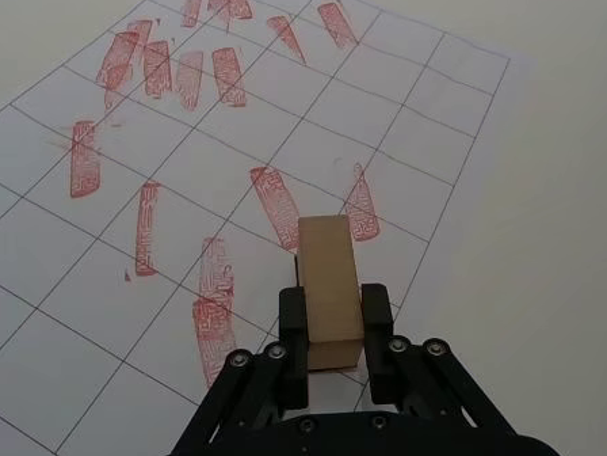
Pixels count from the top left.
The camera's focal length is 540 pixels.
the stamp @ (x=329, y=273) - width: 2cm.
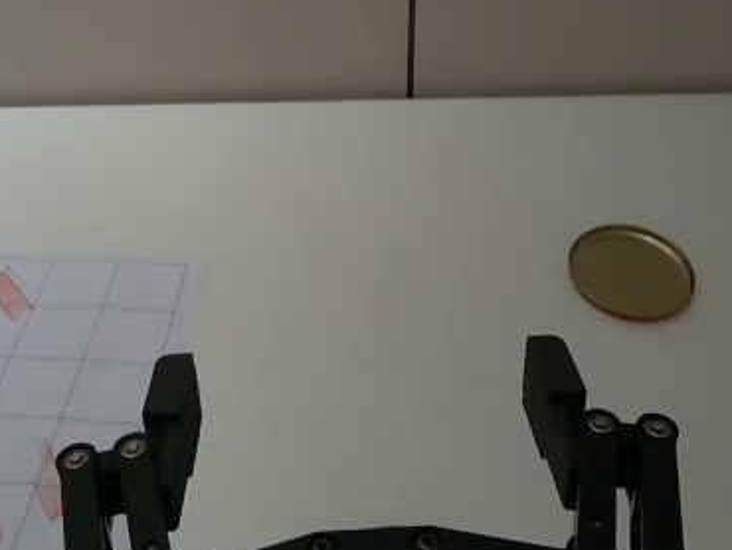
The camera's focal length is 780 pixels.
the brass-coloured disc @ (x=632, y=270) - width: 6cm.
